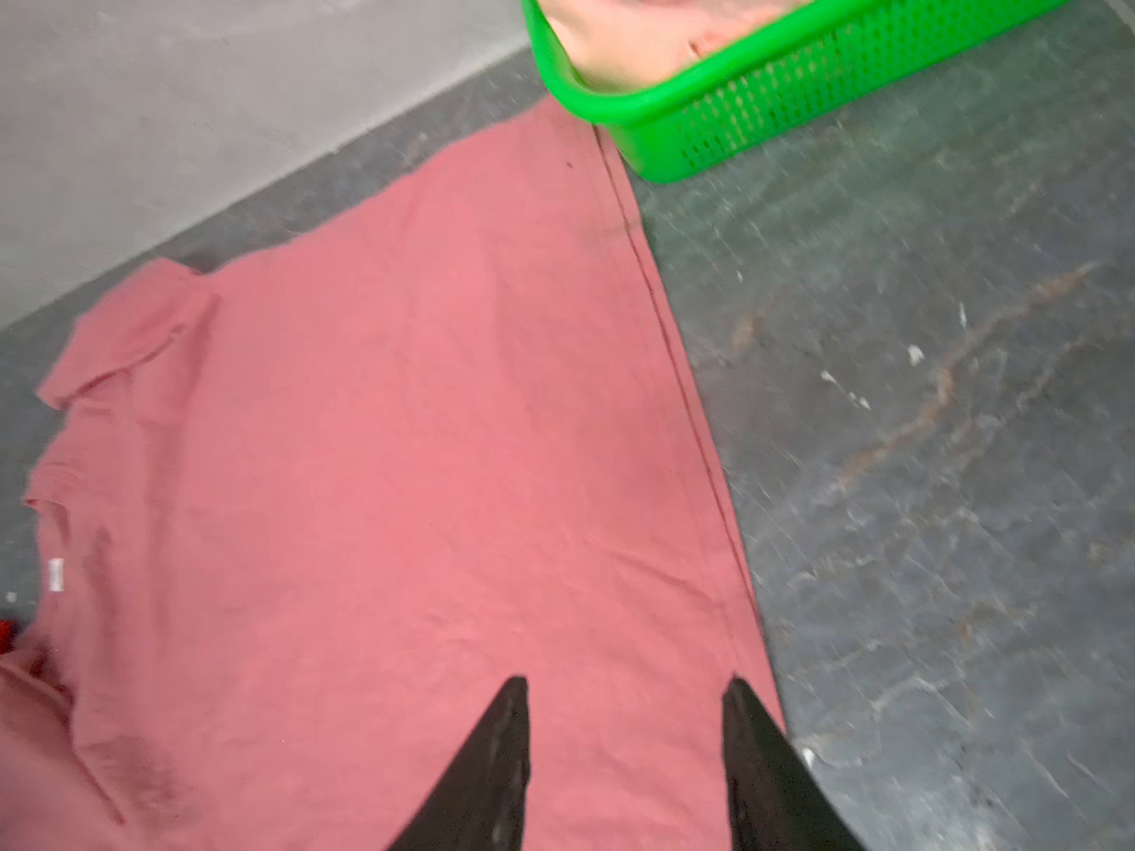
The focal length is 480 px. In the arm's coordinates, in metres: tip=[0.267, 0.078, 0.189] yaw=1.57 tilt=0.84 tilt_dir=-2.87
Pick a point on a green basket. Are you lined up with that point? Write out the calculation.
Green basket: pixel (837, 48)
Spot straight below the gripper: (718, 635)
Offset right in the picture ~ 0.095 m
Offset up in the picture ~ 0.289 m
Picture right, in the arm's axes = (cos(yaw), sin(yaw)) = (cos(1.57), sin(1.57)) = (0.001, 1.000)
Picture up, in the arm's axes = (-sin(yaw), cos(yaw)) = (-1.000, 0.001)
Move = offset right * picture right + offset up * picture up = 0.095 * (0.001, 1.000) + 0.289 * (-1.000, 0.001) = (-0.289, 0.095) m
Target = tip + move = (0.267, 0.078) + (-0.289, 0.095) = (-0.022, 0.173) m
Distance to move = sqrt((-0.289)**2 + 0.095**2) = 0.304 m
Lined up (within 0.02 m)? 0.304 >= 0.02, so no
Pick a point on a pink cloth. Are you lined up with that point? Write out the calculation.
Pink cloth: pixel (379, 491)
Spot straight below the gripper: (718, 635)
Offset right in the picture ~ -0.237 m
Offset up in the picture ~ 0.090 m
Picture right, in the arm's axes = (cos(yaw), sin(yaw)) = (cos(1.57), sin(1.57)) = (0.001, 1.000)
Picture up, in the arm's axes = (-sin(yaw), cos(yaw)) = (-1.000, 0.001)
Move = offset right * picture right + offset up * picture up = -0.237 * (0.001, 1.000) + 0.090 * (-1.000, 0.001) = (-0.090, -0.237) m
Target = tip + move = (0.267, 0.078) + (-0.090, -0.237) = (0.177, -0.159) m
Distance to move = sqrt((-0.090)**2 + (-0.237)**2) = 0.254 m
Lined up (within 0.02 m)? 0.254 >= 0.02, so no
